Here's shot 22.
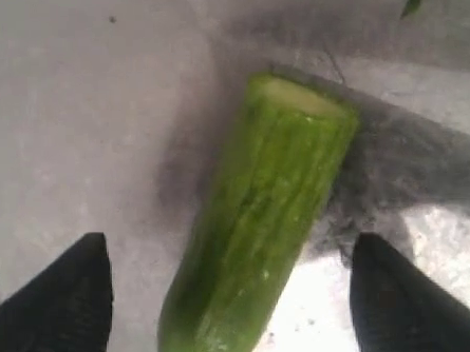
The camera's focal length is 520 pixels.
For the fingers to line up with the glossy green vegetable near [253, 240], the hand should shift 0.4 centimeters to the right.
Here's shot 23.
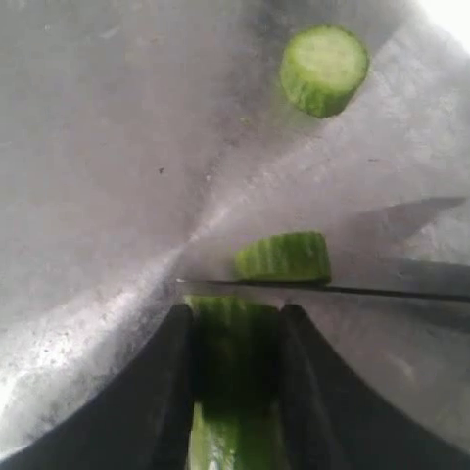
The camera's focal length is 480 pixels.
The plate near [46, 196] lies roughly 6.9 centimeters from the fingertips.
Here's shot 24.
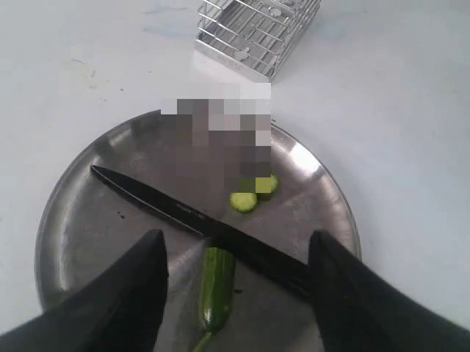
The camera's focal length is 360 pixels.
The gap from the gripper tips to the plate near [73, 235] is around 21.6 centimeters.
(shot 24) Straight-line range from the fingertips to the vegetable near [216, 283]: 16.7 centimeters.
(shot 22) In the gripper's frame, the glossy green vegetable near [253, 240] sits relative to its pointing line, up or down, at 1.2 centimeters up.
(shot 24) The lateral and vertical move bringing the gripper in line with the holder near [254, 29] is 2.6 centimeters to the right and 6.5 centimeters up.
